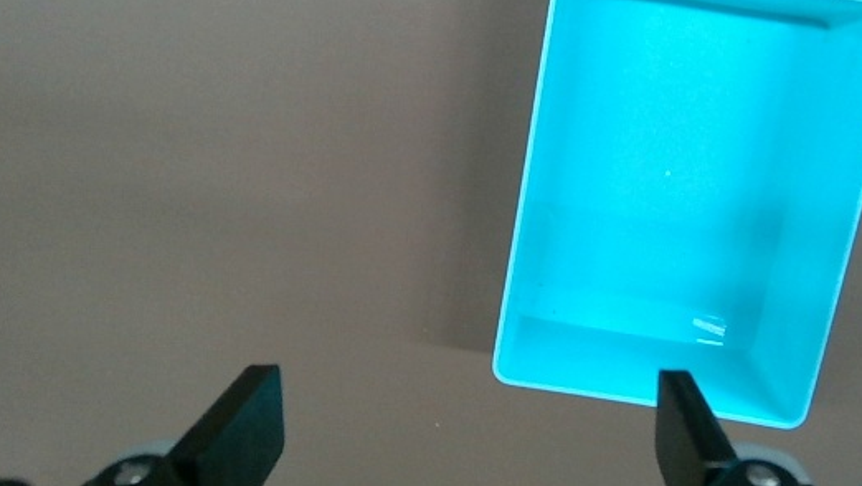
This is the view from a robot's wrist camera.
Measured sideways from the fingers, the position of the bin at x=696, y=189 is 17cm right.
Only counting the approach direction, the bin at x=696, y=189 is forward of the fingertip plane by 39cm.
